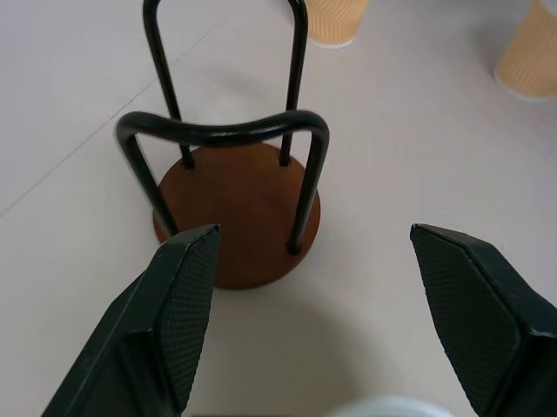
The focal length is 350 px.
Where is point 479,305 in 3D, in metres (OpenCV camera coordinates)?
(0.041, 0.020, 0.069)

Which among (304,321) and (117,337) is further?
(304,321)

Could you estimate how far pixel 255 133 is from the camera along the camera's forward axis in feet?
0.311

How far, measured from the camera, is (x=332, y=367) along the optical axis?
0.174 m

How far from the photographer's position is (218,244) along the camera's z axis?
4.03 inches

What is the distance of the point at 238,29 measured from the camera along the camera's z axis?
32.1cm

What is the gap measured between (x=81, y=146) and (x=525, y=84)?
35.2 centimetres

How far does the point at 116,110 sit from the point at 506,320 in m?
0.278

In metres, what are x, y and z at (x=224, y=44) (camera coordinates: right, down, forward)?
(-0.050, -0.150, 0.309)

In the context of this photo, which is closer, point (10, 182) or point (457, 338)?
point (457, 338)

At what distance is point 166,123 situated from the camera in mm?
94

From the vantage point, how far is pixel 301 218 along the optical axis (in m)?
0.169

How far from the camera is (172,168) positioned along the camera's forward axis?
221mm

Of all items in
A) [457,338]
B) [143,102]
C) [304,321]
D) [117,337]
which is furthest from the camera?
[143,102]

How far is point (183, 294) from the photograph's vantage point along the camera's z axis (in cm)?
7.1

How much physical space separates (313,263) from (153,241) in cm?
9.7

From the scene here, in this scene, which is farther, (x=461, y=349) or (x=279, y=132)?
(x=279, y=132)

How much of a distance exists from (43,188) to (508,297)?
0.262 metres

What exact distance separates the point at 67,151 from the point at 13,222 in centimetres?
6.0

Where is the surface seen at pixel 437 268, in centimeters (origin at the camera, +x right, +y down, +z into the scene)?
(4.1, 1.5, 8.9)

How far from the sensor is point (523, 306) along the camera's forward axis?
2.42 inches

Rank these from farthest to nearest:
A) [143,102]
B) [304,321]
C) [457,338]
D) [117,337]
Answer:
1. [143,102]
2. [304,321]
3. [457,338]
4. [117,337]
